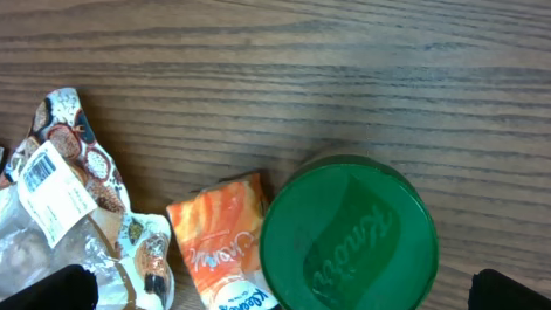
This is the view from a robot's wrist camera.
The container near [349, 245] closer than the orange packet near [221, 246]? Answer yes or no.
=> Yes.
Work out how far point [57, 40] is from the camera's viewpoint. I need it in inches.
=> Somewhere near 10 in.
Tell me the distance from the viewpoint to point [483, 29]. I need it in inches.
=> I'd estimate 8 in.
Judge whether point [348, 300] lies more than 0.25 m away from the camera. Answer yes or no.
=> No.
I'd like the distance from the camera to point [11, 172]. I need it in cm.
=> Point [11, 172] sits about 24 cm away.
